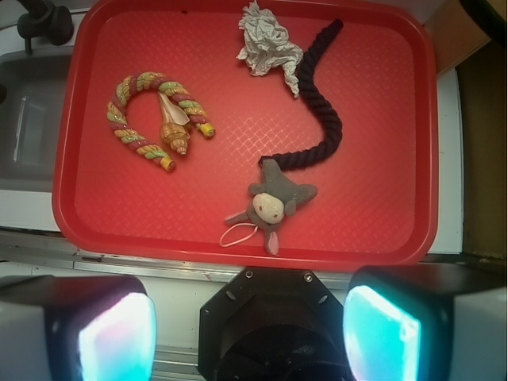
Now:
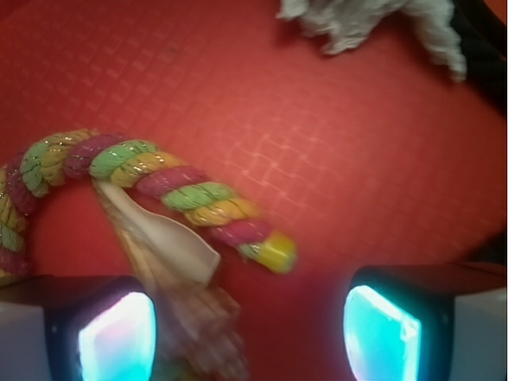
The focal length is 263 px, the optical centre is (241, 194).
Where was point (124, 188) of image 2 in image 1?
[168, 96]
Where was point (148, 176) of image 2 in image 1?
[177, 94]
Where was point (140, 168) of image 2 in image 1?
[175, 90]
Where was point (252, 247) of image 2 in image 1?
[200, 125]
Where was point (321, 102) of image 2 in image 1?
[243, 91]
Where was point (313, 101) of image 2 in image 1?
[241, 89]
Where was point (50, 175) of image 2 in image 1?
[146, 84]
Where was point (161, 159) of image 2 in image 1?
[183, 90]
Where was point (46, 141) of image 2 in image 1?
[148, 73]
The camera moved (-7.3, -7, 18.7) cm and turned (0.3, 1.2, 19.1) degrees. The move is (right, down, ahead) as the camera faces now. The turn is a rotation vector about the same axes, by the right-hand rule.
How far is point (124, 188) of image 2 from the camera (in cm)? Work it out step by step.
In image 1: (168, 96)
Lens distortion: small
Corrected for the turn = (168, 96) rotated by (-0.3, -1.2, -19.1) degrees = (134, 127)
Shift in y = 127 - 188 = -61 px
Pixels from centre = 127 - 194 = -67 px
Depth = (focal length · move down - pixels from centre · move ahead) / shift = (263 · (-7) - (-67) · 18.7) / (-61) = (-1841 - (-1252.9)) / (-61) = -588.1 / (-61) = 9.6 cm
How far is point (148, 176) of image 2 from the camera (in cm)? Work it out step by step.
In image 1: (177, 94)
Lens distortion: small
Corrected for the turn = (177, 94) rotated by (-0.3, -1.2, -19.1) degrees = (142, 122)
Shift in y = 122 - 176 = -54 px
Pixels from centre = 122 - 194 = -72 px
Depth = (focal length · move down - pixels from centre · move ahead) / shift = (263 · (-7) - (-72) · 18.7) / (-54) = (-1841 - (-1346.4)) / (-54) = -494.6 / (-54) = 9.2 cm
